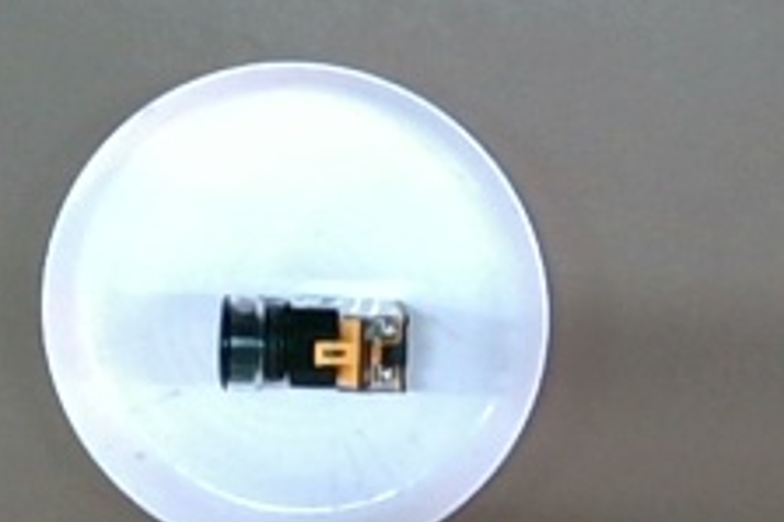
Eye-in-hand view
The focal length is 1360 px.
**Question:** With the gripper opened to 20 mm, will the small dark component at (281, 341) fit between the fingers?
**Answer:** nope

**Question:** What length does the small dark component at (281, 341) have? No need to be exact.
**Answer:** 66 mm

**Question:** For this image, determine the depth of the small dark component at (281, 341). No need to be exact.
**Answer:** 482 mm

